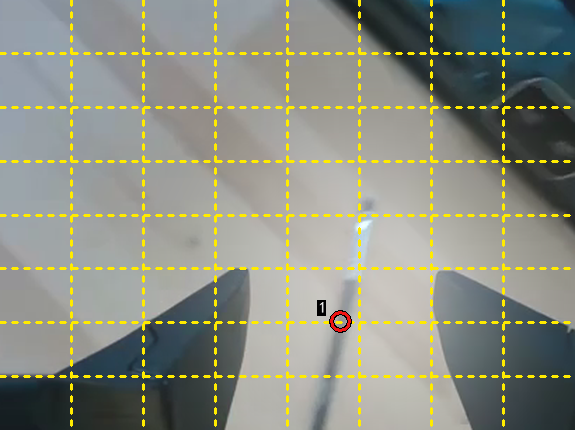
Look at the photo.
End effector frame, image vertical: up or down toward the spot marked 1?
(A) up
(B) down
B
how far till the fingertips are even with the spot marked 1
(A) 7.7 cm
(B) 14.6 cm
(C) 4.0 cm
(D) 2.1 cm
A
